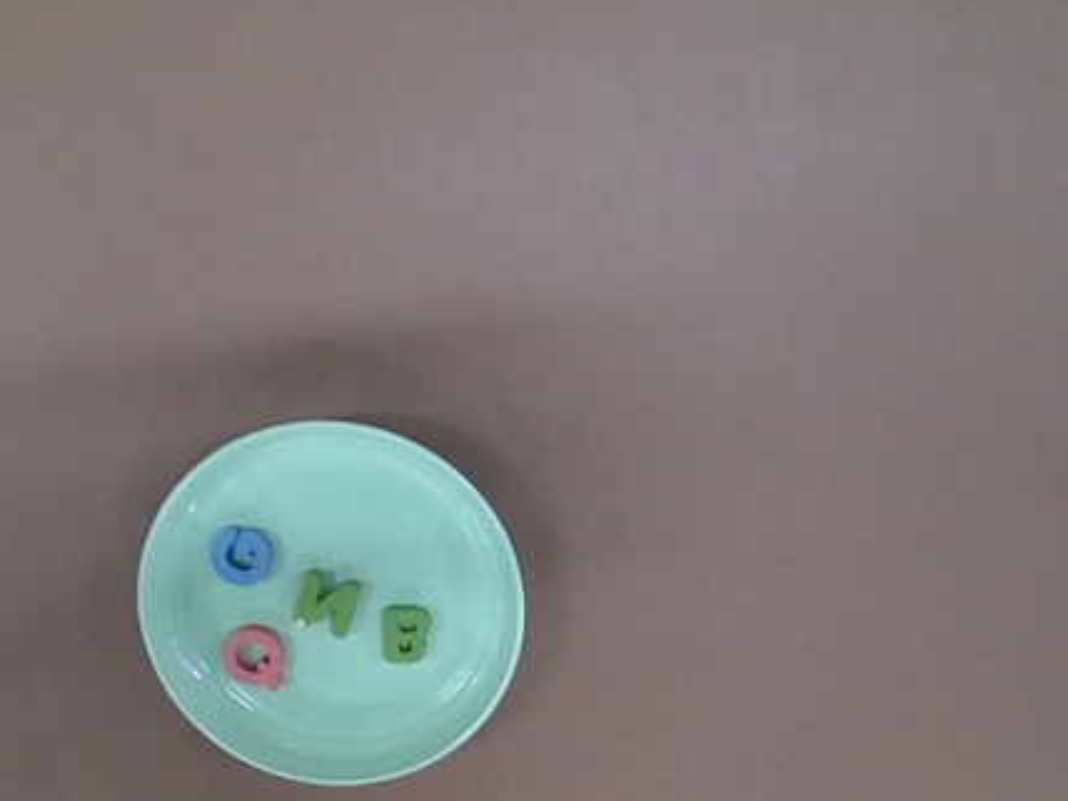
Q: Grasp planning: width of the green plate? Report lengths in inches. Reply in plain English.
A: Approximately 7.8 inches.
Q: What's the range from the camera to the green plate? Report lengths in inches. Reply in plain English.
A: About 20.8 inches.
